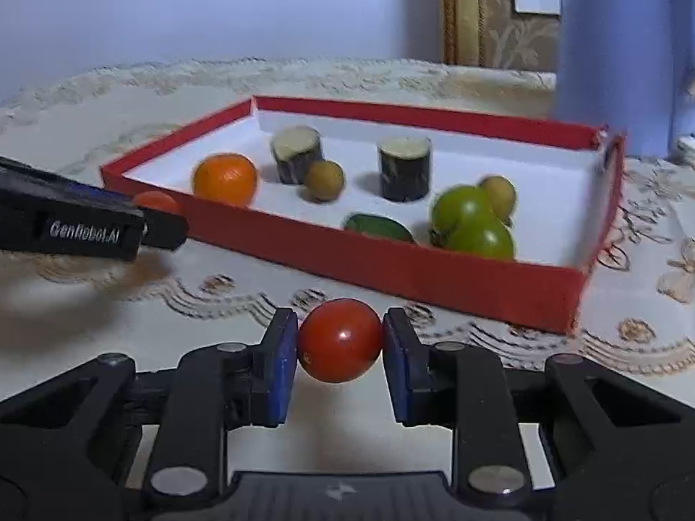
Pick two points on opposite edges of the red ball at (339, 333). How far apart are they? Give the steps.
True size ≈ 2.1 cm
Endpoints: (339, 299), (339, 382)
Size in pixels = 382 - 299 = 83 px
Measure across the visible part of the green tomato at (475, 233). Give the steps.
True size ≈ 2.9 cm
Endpoints: (455, 229), (513, 241)
Size in pixels = sqrt((513 - 455)^2 + (241 - 229)^2) = 59 px
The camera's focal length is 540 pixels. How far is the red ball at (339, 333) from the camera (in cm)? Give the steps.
Depth = focal length * true size / size in pixels = 540 * 2.1 / 83 = 13.7 cm
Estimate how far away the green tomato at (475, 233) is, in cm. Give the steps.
Depth = focal length * true size / size in pixels = 540 * 2.9 / 59 = 26.5 cm
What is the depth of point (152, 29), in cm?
112.8
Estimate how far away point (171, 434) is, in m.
0.07
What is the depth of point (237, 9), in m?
1.08
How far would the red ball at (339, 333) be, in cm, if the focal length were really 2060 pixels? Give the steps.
Depth = focal length * true size / size in pixels = 2060 * 2.1 / 83 = 52.1 cm
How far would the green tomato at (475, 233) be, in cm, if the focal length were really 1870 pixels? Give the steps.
Depth = focal length * true size / size in pixels = 1870 * 2.9 / 59 = 91.9 cm
